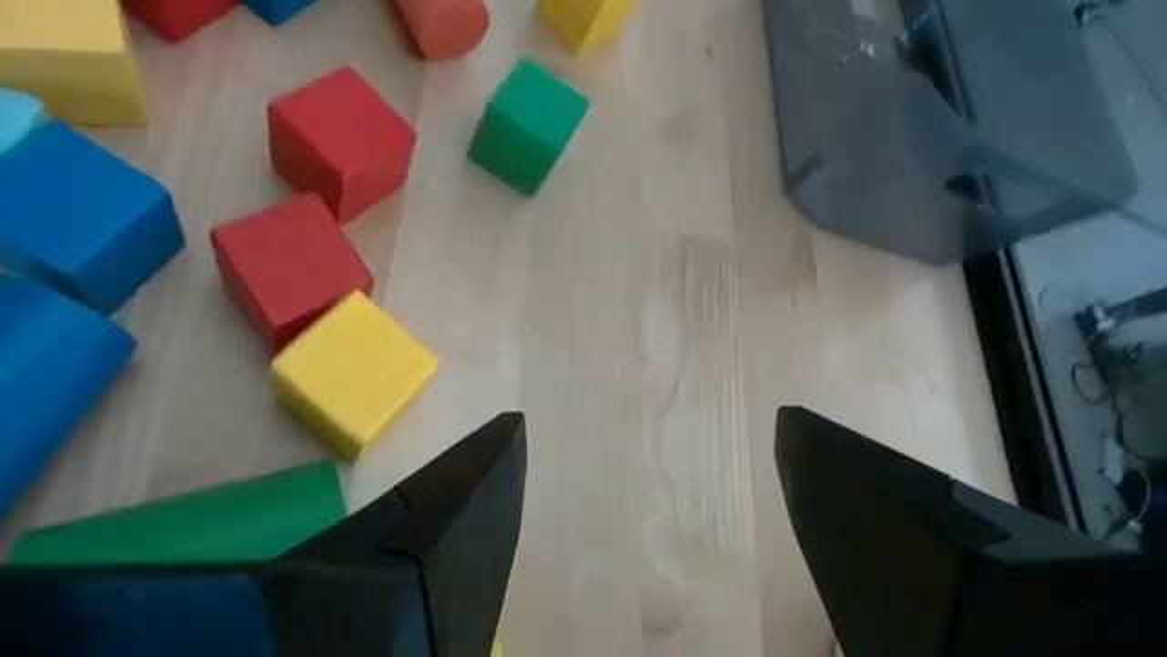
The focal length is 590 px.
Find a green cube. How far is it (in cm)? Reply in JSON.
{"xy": [531, 121], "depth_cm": 19.9}
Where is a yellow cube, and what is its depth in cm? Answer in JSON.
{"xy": [356, 371], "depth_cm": 14.8}
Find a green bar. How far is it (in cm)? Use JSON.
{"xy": [185, 521], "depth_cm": 12.7}
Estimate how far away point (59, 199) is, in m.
0.134
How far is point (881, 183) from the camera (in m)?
0.256
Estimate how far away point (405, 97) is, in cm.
21.6
